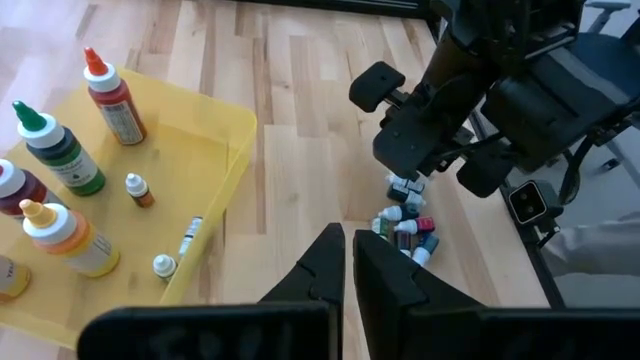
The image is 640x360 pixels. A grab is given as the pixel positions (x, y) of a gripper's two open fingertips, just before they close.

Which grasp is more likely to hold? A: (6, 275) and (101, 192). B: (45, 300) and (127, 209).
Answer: A

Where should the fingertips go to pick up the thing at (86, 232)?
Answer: [[48, 271], [64, 186]]

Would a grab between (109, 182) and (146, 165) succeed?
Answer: No

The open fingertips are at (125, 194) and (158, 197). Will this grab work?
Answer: Yes

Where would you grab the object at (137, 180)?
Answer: [[122, 205], [160, 186]]

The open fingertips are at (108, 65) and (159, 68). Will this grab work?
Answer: No

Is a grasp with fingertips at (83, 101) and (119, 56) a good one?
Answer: Yes

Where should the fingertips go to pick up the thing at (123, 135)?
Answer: [[80, 84], [126, 75]]

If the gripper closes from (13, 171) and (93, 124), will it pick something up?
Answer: No

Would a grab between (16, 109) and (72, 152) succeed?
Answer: Yes

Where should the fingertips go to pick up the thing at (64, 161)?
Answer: [[16, 146], [62, 115]]

